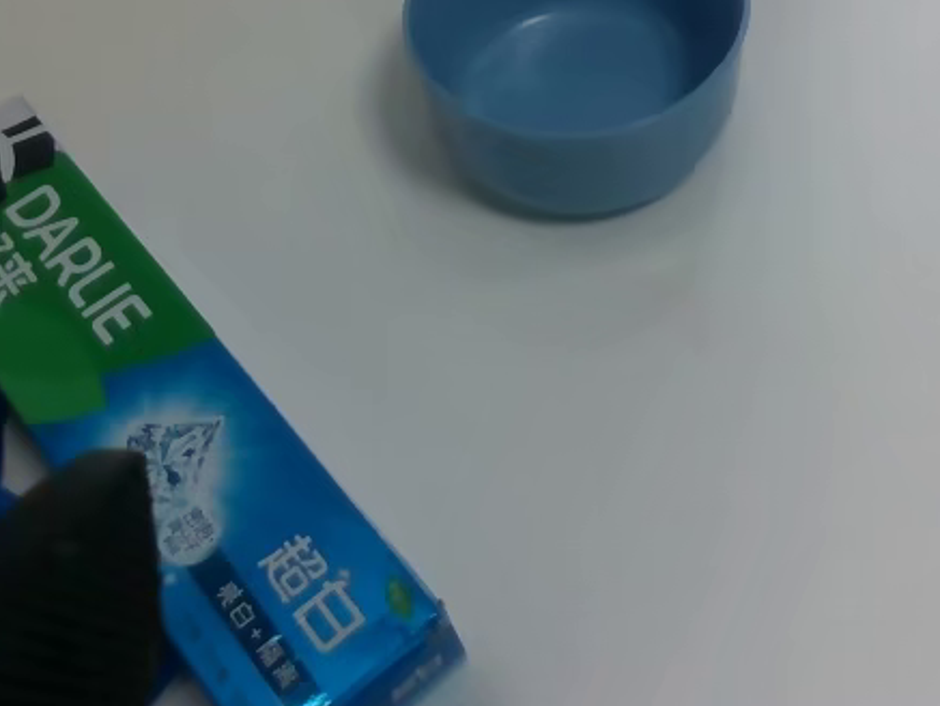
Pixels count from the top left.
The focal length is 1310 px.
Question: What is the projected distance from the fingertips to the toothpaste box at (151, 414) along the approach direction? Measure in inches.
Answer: 9.3 inches

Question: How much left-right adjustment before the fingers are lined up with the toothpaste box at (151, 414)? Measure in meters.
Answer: left: 0.115 meters

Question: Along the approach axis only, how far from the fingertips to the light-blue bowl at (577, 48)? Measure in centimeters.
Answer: 38.5 centimeters

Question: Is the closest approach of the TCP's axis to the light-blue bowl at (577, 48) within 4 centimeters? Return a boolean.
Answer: false

